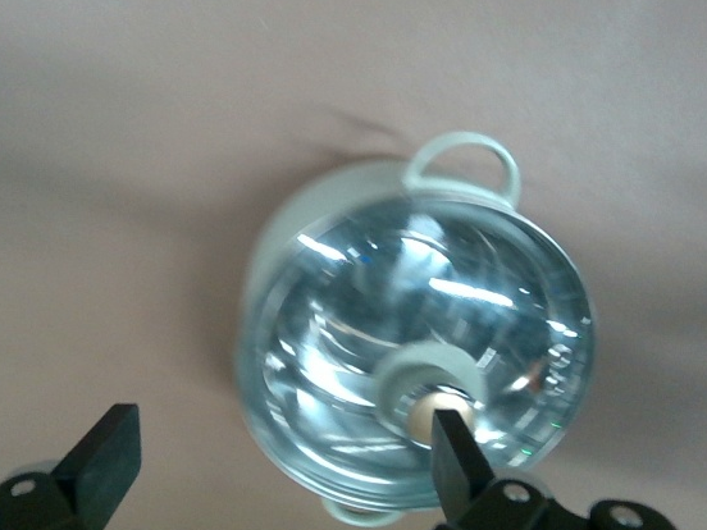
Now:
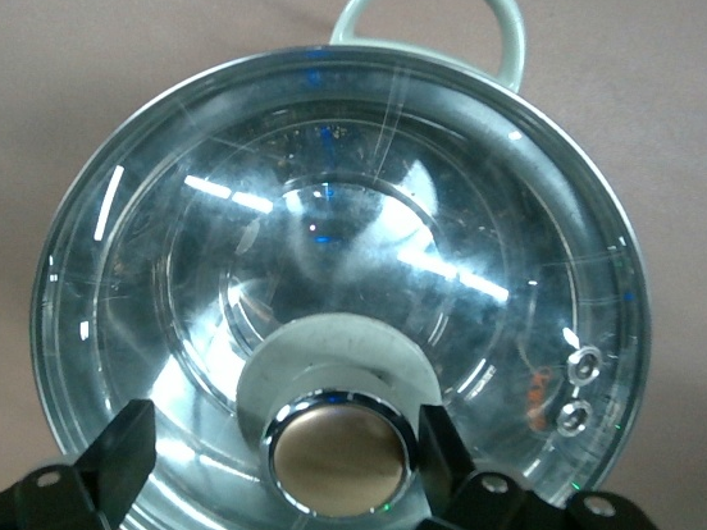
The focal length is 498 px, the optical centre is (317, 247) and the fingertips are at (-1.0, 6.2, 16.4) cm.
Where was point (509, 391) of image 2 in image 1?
[511, 370]
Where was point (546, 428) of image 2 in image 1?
[537, 390]
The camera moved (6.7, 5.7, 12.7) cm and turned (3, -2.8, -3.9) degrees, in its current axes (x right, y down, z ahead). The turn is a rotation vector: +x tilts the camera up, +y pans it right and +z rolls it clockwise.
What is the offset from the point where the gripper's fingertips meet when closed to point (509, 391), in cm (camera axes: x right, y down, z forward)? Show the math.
Same point in image 1: (511, 370)
Lens distortion: small, but the point shifts too little to triangulate reliably
Depth by eye ≈ 21.6 cm
Right of the camera = (x − centre x) × depth / focal length = (509 − 317) × 21.6 / 498 = 8.3 cm
Down from the camera = (y − centre y) × depth / focal length = (391 − 247) × 21.6 / 498 = 6.2 cm
Offset = (right, down, depth) − fingertips = (8.3, 6.2, 21.6) − (-1.0, 6.2, 16.4) = (9.3, 0.0, 5.2) cm
Between the fingers? no
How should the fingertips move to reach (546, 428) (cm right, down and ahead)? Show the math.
Same point in image 1: (537, 390)
Lens distortion: small
Without the rotation = (537, 390) rotated by (-3, 2.8, 3.9) degrees = (559, 439)
Disparity in x = 559 − 546 = 13 px
Pixels from centre = 559 − 317 = 242 px
Depth = (focal length × move right − pixels from centre × move ahead) / disparity = (498 × 6.7 − 242 × 12.7) / 13 = (3336.6 − 3073.4) / 13 = 263.2 / 13 = 20.2 cm
Right of the camera = (x − centre x) × depth / focal length = (546 − 317) × 20.2 / 498 = 9.3 cm
Down from the camera = (y − centre y) × depth / focal length = (428 − 247) × 20.2 / 498 = 7.3 cm
Offset = (right, down, depth) − fingertips = (9.3, 7.3, 20.2) − (-1.0, 6.2, 16.4) = (10.3, 1.1, 3.8) cm
Between the fingers? no
